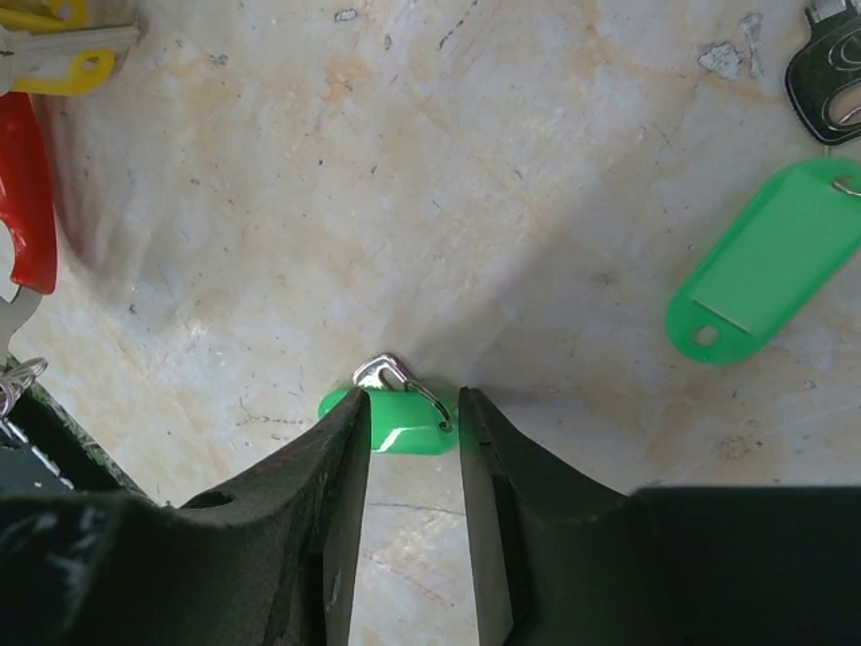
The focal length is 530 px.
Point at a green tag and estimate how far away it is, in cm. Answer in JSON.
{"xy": [797, 234], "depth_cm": 10.3}
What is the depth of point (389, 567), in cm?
19.3
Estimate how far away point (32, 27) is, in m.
0.134
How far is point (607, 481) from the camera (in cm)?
14.5
